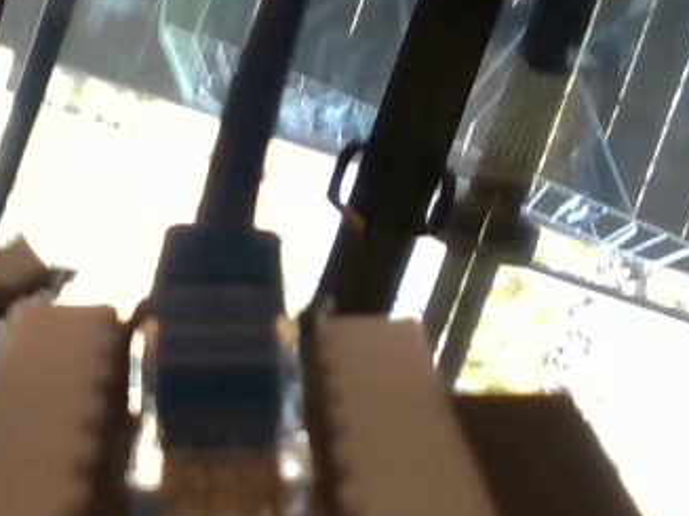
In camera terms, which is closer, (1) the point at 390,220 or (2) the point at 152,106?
(1) the point at 390,220

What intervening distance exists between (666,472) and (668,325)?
305 millimetres

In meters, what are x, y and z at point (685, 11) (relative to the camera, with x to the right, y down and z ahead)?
(0.658, -0.475, 2.621)

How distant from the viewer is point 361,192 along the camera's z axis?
240.9 cm

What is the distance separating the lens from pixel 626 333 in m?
2.671

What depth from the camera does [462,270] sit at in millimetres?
2702

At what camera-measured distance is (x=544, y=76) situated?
2624 mm

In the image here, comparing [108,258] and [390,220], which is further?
[108,258]

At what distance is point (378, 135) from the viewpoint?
242.0 cm

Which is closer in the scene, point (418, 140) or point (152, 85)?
point (418, 140)

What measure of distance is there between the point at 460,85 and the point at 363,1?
38.3 centimetres

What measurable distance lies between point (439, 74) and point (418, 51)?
0.058m

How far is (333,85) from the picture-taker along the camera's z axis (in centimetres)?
272.9

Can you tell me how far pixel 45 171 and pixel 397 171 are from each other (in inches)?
34.95

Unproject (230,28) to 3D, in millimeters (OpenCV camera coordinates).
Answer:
(-244, -489, 2773)

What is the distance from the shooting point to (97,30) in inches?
111.22

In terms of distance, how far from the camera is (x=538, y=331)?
2687 mm
